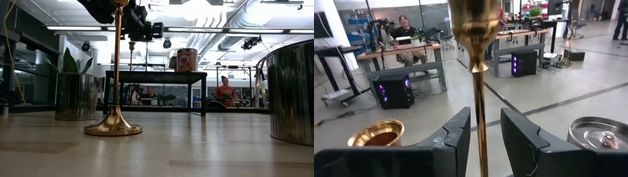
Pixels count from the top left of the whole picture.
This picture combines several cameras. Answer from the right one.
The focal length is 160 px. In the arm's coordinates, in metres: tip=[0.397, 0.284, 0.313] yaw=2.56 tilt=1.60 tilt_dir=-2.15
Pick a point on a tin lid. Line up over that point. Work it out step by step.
Tin lid: at (601, 135)
Spot straight below the gripper: (486, 117)
Error right in the picture ≈ 0.139 m
Error up in the picture ≈ 0.060 m (measured parallel to the ground, though from here the point appears below the landing spot)
Picture right, in the arm's axes = (cos(yaw), sin(yaw)) = (cos(2.56), sin(2.56)) = (-0.836, 0.549)
Picture up, in the arm's axes = (-sin(yaw), cos(yaw)) = (-0.549, -0.836)
Move = error right * picture right + error up * picture up = 0.139 * (-0.836, 0.549) + 0.060 * (-0.549, -0.836) = (-0.149, 0.026) m
New position = tip + move = (0.397, 0.284) + (-0.149, 0.026) = (0.248, 0.310) m
Length of the move = sqrt((-0.149)^2 + 0.026^2) = 0.151 m
Already lined up (within 0.02 m)? 0.151 >= 0.02, so no
